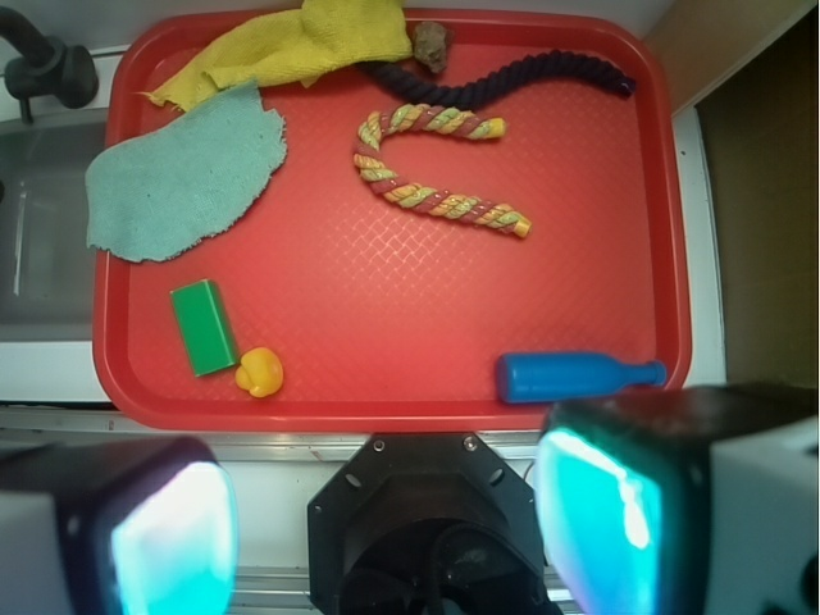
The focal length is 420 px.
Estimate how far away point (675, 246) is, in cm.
28.4
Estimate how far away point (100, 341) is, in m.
0.28
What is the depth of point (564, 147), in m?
0.30
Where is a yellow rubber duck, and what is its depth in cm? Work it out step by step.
Location: (260, 374)
Opposite edges: (259, 347), (259, 397)
Apparent span = 397 - 347 = 50 px
True span: about 3.3 cm
Depth = focal length * true span / apparent span = 420 * 3.3 / 50 = 27.7 cm
